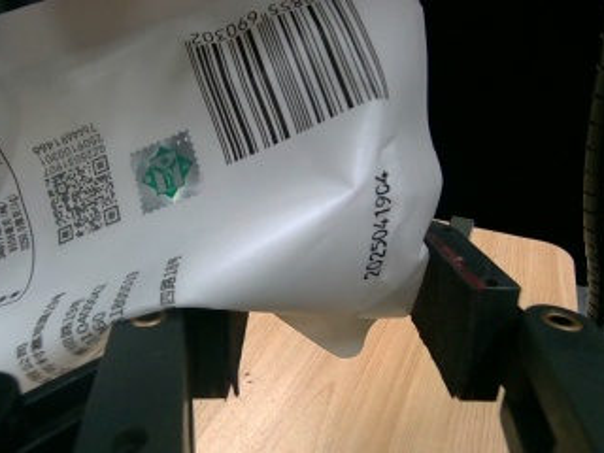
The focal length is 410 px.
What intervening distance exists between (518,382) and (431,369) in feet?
0.65

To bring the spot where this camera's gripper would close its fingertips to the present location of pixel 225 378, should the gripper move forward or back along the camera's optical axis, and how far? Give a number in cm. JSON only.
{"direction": "back", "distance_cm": 3.7}

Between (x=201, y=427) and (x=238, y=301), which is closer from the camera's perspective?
(x=238, y=301)

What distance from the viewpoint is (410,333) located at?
279 mm

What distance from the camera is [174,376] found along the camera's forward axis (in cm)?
5.5

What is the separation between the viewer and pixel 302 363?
259 millimetres

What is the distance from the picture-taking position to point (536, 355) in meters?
0.06

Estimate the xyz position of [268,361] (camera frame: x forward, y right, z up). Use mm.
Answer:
(260, -21, -86)

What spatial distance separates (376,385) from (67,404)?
0.691 feet

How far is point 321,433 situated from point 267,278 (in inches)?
7.11

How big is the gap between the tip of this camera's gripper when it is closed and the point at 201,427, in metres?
0.16

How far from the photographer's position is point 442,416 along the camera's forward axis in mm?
226

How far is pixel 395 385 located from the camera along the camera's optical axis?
9.57 inches

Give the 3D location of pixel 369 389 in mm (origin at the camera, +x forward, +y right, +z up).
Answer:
(241, 39, -96)

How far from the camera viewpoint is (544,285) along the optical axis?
320 millimetres

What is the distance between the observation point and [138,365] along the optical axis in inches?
2.24

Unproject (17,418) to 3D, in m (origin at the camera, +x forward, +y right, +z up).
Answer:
(0.054, -0.038, -0.026)

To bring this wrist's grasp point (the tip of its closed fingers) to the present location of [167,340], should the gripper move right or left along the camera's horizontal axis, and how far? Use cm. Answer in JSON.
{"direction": "left", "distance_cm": 2.7}

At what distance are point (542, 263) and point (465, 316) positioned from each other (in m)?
0.32

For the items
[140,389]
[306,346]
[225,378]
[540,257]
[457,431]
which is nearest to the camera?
[140,389]

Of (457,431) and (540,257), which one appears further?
(540,257)

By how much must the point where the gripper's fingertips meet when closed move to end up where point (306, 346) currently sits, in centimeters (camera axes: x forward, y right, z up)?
(15.6, -0.3, -7.1)

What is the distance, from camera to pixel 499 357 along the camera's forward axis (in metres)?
0.07

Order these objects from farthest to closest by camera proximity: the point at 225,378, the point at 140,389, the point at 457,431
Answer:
the point at 457,431 > the point at 225,378 > the point at 140,389

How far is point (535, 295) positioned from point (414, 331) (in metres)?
0.10

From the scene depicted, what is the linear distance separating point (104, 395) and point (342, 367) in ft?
0.72

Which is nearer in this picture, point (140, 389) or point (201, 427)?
point (140, 389)
